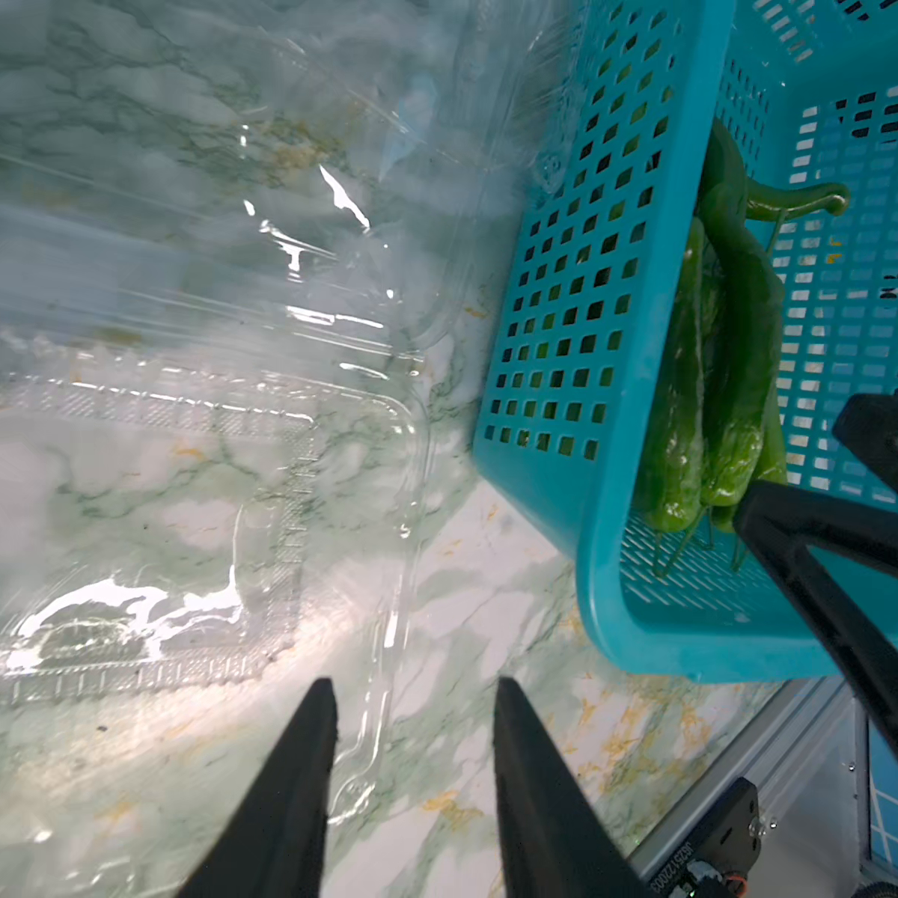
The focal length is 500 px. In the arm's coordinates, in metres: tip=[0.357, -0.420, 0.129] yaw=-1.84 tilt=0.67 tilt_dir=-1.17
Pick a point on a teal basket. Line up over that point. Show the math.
Teal basket: at (867, 95)
Going straight down, the gripper lands at: (253, 552)
Error right in the picture ≈ 0.369 m
Error up in the picture ≈ 0.224 m
Picture right, in the arm's axes = (cos(yaw), sin(yaw)) = (cos(-1.84), sin(-1.84)) = (-0.266, -0.964)
Picture up, in the arm's axes = (-sin(yaw), cos(yaw)) = (0.964, -0.266)
Move = error right * picture right + error up * picture up = 0.369 * (-0.266, -0.964) + 0.224 * (0.964, -0.266) = (0.118, -0.415) m
Target = tip + move = (0.357, -0.420) + (0.118, -0.415) = (0.475, -0.835) m
Length of the move = sqrt(0.118^2 + (-0.415)^2) = 0.431 m
Lined up before moving (within 0.02 m)? 0.431 >= 0.02, so no
